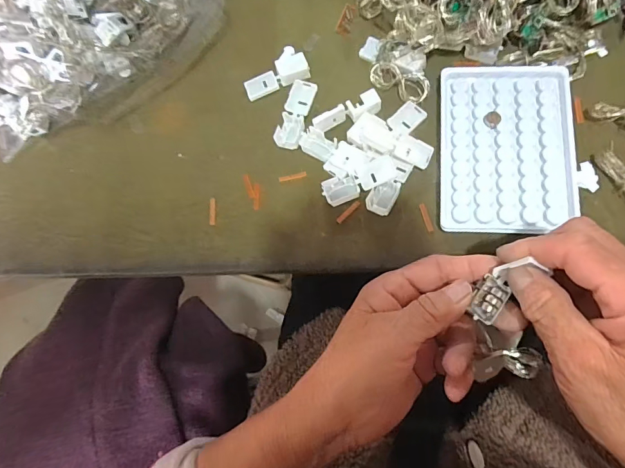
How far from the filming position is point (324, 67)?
1.137 ft

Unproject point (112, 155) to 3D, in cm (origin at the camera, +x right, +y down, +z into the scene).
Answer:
(-16.5, -6.6, 36.4)

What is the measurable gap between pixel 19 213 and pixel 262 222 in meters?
0.205

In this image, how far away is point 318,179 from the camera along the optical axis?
31.9 centimetres

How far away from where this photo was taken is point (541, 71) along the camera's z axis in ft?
0.985

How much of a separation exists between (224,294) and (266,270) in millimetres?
759

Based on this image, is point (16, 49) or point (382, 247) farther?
point (16, 49)

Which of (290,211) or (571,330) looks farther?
(290,211)

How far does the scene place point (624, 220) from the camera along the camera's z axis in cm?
27.0

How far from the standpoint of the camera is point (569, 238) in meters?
0.194

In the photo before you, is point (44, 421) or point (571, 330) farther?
point (44, 421)

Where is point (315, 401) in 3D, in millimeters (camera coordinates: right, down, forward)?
(3, 94, 229)

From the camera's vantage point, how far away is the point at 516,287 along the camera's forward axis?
218 millimetres

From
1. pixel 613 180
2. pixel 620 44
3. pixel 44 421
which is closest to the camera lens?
pixel 613 180

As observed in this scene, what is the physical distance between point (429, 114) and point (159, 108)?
0.228 m

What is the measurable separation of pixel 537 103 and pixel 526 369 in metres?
0.196

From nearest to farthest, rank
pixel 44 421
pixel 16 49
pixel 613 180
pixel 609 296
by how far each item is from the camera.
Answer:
1. pixel 609 296
2. pixel 613 180
3. pixel 16 49
4. pixel 44 421

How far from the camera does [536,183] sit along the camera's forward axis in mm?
282

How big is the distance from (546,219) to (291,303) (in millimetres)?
318

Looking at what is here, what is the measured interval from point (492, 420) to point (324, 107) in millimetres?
285

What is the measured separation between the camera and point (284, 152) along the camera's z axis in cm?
33.2

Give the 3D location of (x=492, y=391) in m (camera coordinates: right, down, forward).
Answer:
(0.160, 0.139, 0.345)

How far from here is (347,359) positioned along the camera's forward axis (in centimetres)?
22.8
